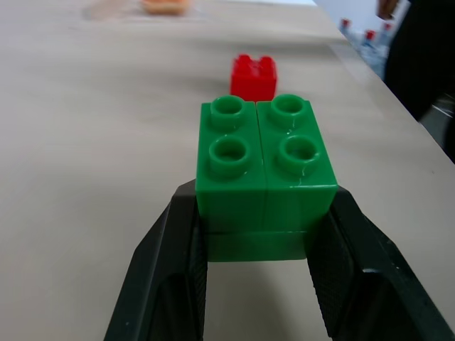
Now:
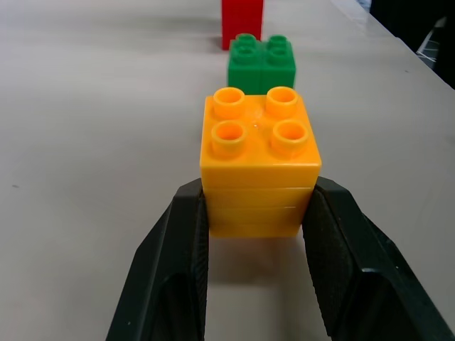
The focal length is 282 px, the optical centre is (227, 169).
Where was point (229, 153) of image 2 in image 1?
moved
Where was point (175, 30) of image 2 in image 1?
[180, 100]
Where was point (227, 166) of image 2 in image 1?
moved
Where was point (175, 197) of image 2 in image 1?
on the gripper
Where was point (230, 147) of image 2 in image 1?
moved
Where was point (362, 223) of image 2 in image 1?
on the gripper
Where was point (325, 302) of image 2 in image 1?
on the gripper
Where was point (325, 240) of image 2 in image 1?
on the gripper
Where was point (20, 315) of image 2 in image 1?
out of view
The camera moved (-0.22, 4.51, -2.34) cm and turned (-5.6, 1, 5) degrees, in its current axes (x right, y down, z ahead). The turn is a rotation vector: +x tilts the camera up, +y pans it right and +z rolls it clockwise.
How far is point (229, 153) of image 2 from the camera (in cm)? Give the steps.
Same point in image 1: it moved, so can't triangulate
Depth by eye ≈ 7.5 cm
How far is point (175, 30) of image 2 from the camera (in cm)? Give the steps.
Same point in image 1: (180, 100)
Lens distortion: small
With the camera's turn undone = (180, 100) rotated by (5.6, -1, -5) degrees = (166, 75)
Shift in y = 75 − 30 = 45 px
Pixels from centre = 75 − 169 = -94 px
Depth = (focal length × move down − pixels from centre × move ahead) / shift = (282 × 4.51 − (-94) × (-2.34)) / 45 = (1271.82 − 219.96) / 45 = 1051.86 / 45 = 23.4 cm
